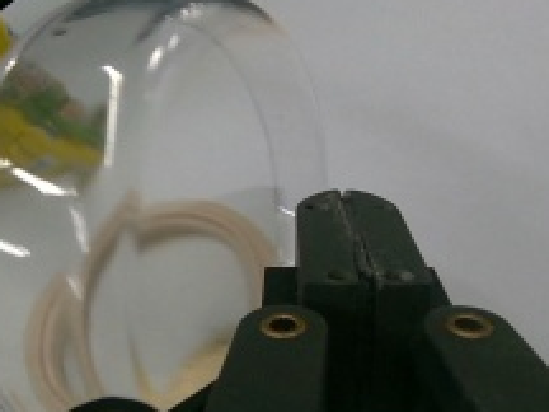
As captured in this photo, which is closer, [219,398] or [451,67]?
[219,398]

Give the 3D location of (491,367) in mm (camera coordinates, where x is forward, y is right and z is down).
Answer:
(63, 26, 19)

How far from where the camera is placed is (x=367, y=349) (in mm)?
82

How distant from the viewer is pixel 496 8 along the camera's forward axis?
12.61 inches

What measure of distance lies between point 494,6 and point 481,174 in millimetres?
126

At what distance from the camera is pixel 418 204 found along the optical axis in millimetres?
259

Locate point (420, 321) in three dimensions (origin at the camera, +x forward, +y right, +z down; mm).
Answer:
(76, 21, 16)

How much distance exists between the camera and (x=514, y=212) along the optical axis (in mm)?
241

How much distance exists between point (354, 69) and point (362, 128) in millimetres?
49

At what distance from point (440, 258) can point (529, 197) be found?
1.94 inches

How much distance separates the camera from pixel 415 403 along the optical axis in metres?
0.08

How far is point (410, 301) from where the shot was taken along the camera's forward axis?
0.259ft

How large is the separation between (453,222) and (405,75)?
0.10m

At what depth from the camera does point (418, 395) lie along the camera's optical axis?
0.251 ft

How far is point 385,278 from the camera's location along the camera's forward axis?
0.08 metres

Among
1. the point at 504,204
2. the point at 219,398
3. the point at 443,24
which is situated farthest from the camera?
the point at 443,24

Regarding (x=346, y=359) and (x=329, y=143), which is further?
(x=329, y=143)

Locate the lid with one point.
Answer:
[128,199]
